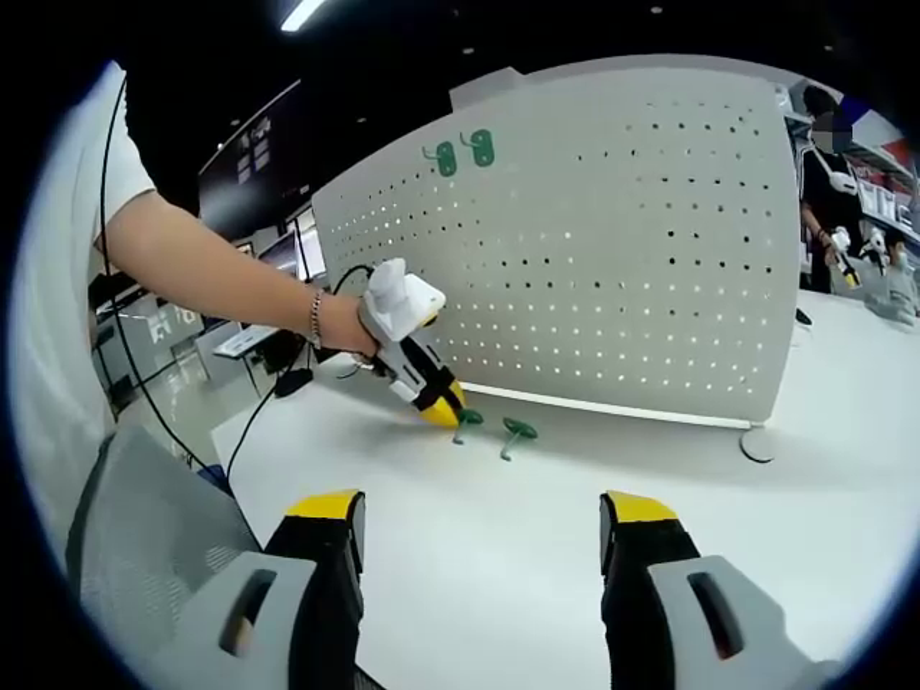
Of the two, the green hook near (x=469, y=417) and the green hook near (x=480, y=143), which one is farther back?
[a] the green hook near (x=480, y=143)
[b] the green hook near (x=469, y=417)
[b]
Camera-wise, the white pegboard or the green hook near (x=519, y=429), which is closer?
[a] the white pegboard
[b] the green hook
[a]
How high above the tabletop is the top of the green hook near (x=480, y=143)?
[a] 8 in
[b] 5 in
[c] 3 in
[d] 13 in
[d]
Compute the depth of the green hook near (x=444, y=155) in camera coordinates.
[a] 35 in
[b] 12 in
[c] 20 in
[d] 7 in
[b]
